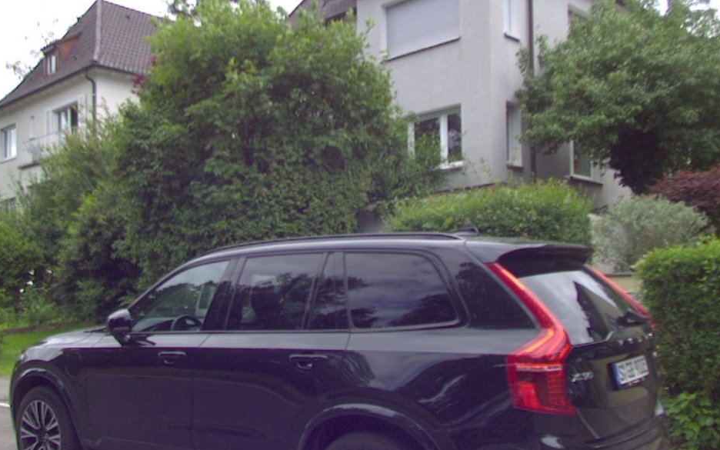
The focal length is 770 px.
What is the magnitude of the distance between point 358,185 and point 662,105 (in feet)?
22.5

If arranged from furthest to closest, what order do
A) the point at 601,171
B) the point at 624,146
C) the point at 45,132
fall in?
the point at 45,132, the point at 601,171, the point at 624,146

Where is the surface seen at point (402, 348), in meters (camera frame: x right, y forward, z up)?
(0.20, 3.72, -0.58)

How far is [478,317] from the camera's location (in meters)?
3.66

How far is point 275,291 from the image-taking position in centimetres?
637

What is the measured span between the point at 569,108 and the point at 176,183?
28.1 feet

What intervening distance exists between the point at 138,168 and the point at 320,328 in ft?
33.9

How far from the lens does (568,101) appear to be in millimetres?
16790

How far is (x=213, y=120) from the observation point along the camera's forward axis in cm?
1283

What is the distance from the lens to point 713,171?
1527cm

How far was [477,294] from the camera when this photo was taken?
12.3 ft

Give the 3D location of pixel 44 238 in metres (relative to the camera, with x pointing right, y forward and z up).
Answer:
(-8.89, 20.71, -0.35)

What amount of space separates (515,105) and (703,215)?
21.2ft

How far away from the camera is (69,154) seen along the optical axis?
73.0 feet

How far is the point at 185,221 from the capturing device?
13.0 meters

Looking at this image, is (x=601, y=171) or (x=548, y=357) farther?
(x=601, y=171)

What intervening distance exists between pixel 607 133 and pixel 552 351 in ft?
44.8

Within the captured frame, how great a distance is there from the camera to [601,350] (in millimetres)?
3635

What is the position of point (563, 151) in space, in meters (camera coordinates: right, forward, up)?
(4.93, 19.86, 1.72)

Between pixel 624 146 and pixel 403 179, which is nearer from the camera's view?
pixel 403 179

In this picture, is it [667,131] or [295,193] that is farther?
[667,131]

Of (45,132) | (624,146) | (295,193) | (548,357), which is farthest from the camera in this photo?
(45,132)

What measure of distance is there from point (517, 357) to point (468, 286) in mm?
463
